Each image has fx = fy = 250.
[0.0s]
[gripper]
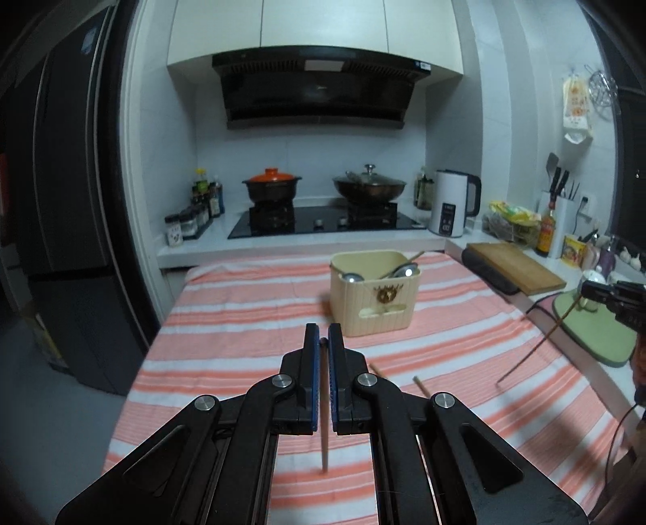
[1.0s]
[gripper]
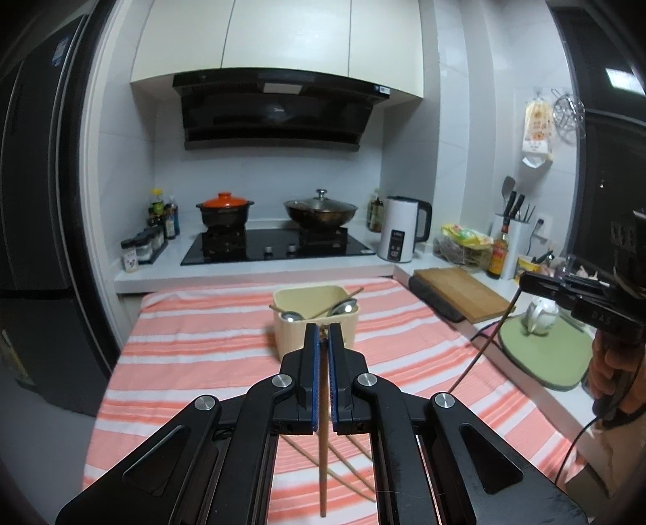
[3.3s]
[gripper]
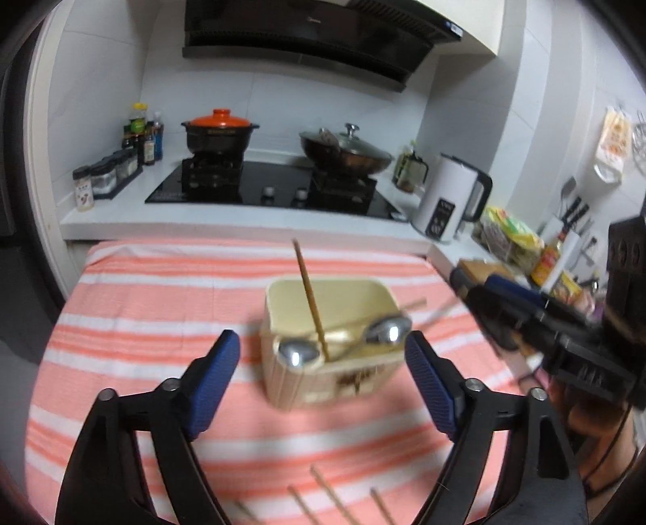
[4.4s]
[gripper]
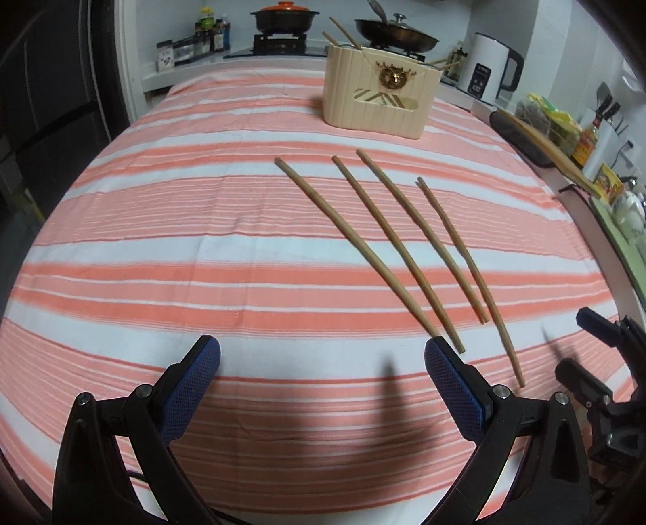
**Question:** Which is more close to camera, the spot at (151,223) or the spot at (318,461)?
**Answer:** the spot at (318,461)

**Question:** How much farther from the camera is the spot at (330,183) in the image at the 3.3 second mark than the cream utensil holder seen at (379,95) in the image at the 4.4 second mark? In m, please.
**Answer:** 0.486 m

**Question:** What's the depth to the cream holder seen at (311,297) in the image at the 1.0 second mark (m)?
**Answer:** 0.572 m

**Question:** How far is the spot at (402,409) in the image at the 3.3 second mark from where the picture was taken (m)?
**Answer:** 0.310 m

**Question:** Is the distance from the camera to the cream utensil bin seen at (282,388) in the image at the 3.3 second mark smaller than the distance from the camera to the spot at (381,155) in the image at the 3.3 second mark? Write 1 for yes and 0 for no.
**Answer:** 1

